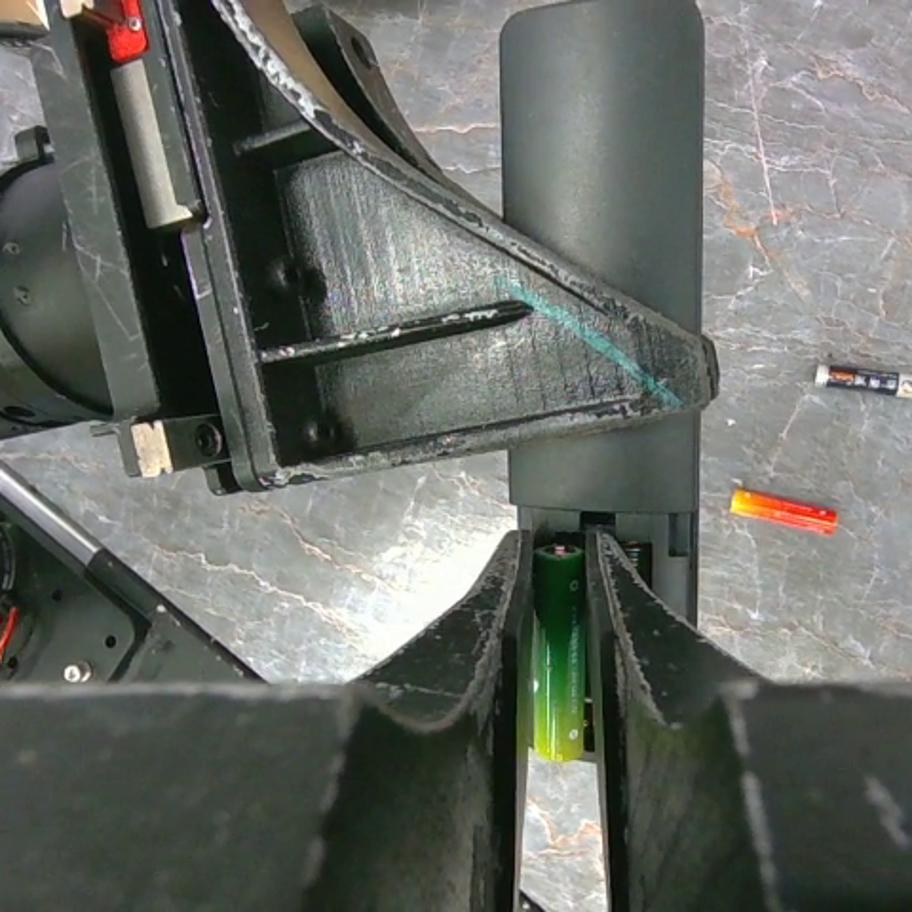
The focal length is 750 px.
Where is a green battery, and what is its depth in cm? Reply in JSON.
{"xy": [557, 561], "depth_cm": 13.5}
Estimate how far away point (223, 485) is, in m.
0.144
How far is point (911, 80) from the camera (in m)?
0.329
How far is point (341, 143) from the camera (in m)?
0.128
